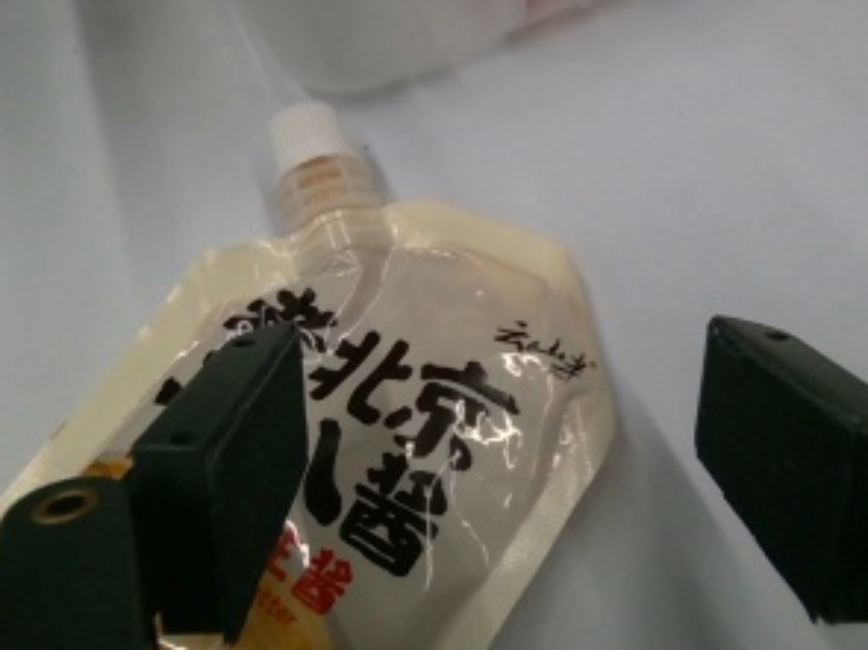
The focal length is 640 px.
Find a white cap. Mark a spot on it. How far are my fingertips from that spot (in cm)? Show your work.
Where the fingertips would meet: at (499, 355), depth ≈ 11.2 cm
White cap: at (304, 139), depth ≈ 13.3 cm
Ahead = object depth - fingertip depth = 13.3 - 11.2 = 2.1 cm
Right of the fingertips ≈ -3.9 cm
Down from the fingertips ≈ -4.4 cm
Straight-line distance = √(ahead² + right² + down²) = √(2.1² + (-3.9)² + (-4.4)²) = 6.2 cm
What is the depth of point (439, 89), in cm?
16.5
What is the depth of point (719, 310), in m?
0.125
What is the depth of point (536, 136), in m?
0.153
